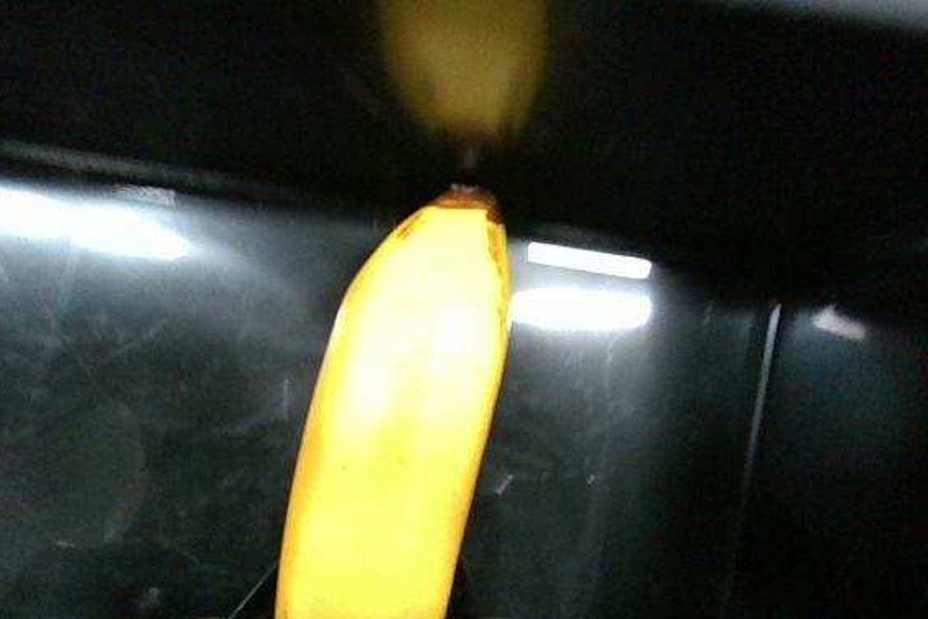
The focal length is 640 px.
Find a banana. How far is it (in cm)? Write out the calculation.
Pixel: (407, 389)
Endpoints: (299, 460), (471, 494)
Apparent span = sqrt((471 - 299)^2 + (494 - 460)^2) = 175 px
Actual span: about 3.3 cm
Depth = focal length * actual span / apparent span = 640 * 3.3 / 175 = 12.1 cm
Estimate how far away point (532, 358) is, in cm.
16.6
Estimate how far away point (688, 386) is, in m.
0.168
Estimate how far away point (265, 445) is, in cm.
16.3
